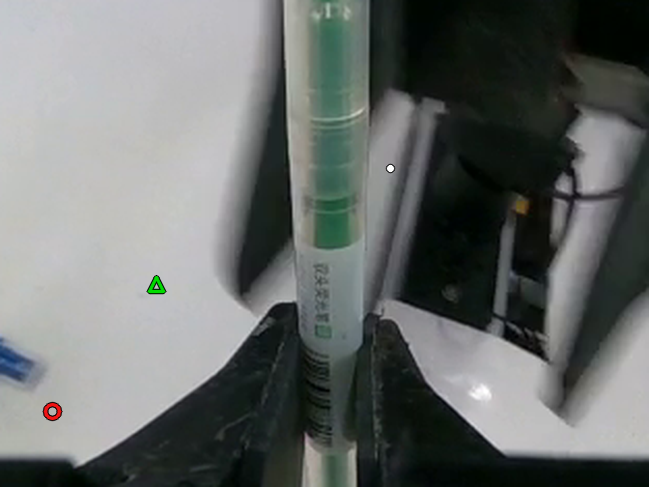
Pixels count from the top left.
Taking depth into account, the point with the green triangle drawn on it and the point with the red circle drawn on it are 4.1 inches apart.
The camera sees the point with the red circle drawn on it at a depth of 18.2 inches.
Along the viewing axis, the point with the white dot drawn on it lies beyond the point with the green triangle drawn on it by 4.6 inches.
